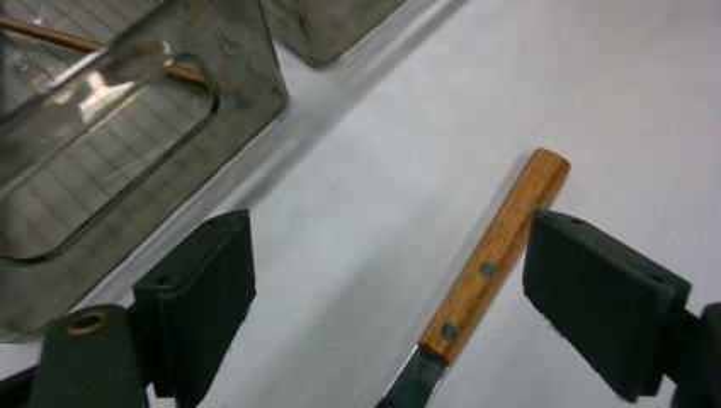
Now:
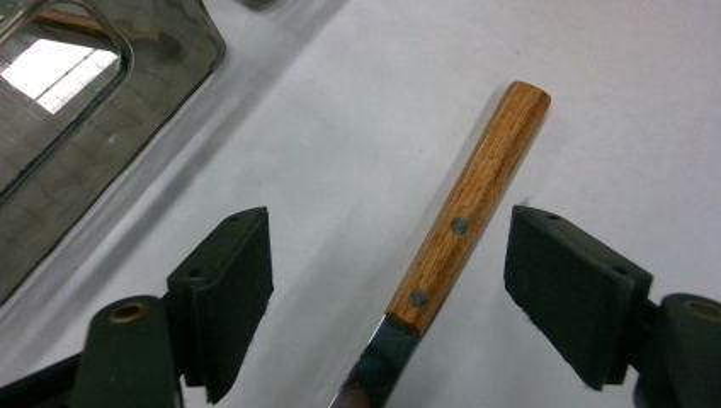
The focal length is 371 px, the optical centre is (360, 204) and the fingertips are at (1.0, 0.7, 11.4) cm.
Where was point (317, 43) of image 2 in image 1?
[366, 101]
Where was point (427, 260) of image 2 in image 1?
[458, 298]
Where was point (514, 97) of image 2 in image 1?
[538, 162]
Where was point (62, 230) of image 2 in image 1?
[132, 244]
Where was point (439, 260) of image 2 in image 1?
[469, 299]
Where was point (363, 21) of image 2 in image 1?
[407, 86]
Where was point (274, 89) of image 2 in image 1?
[327, 137]
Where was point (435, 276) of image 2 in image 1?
[465, 313]
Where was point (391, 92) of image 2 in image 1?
[430, 148]
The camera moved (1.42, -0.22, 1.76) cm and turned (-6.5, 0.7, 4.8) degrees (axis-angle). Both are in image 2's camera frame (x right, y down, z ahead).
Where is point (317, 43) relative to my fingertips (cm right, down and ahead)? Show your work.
In image 1: (366, 101)
Lens distortion: small
Without the rotation = (366, 101) rotated by (6.5, -0.7, -4.8) degrees = (351, 54)
Parallax in x = 351 − 317 = 34 px
Pixels from centre = 351 − 360 = -9 px
Depth = (focal length × move right − pixels from centre × move ahead) ÷ parallax = (371 × 1.42 − (-9) × 1.76) ÷ 34 = (526.82 − (-15.84)) ÷ 34 = 542.66 ÷ 34 = 16.0 cm
Right of the camera = (x − centre x) × depth ÷ focal length = (317 − 360) × 16.0 ÷ 371 = -1.9 cm
Down from the camera = (y − centre y) × depth ÷ focal length = (43 − 204) × 16.0 ÷ 371 = -6.9 cm
From the fingertips = (right, down, depth) − fingertips = (-1.9, -6.9, 16.0) − (1.0, 0.7, 11.4) = (-2.9, -7.6, 4.6) cm
Between the fingers? no
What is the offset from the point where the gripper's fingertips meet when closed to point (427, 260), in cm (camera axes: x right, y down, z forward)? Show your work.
In image 1: (458, 298)
Lens distortion: small
Without the rotation = (458, 298) rotated by (6.5, -0.7, -4.8) degrees = (457, 246)
Parallax in x = 457 − 427 = 30 px
Pixels from centre = 457 − 360 = 97 px
Depth = (focal length × move right − pixels from centre × move ahead) ÷ parallax = (371 × 1.42 − 97 × 1.76) ÷ 30 = (526.82 − 170.72) ÷ 30 = 356.1 ÷ 30 = 11.9 cm
Right of the camera = (x − centre x) × depth ÷ focal length = (427 − 360) × 11.9 ÷ 371 = 2.1 cm
Down from the camera = (y − centre y) × depth ÷ focal length = (260 − 204) × 11.9 ÷ 371 = 1.8 cm
From the fingertips = (right, down, depth) − fingertips = (2.1, 1.8, 11.9) − (1.0, 0.7, 11.4) = (1.1, 1.1, 0.5) cm
Between the fingers? maybe
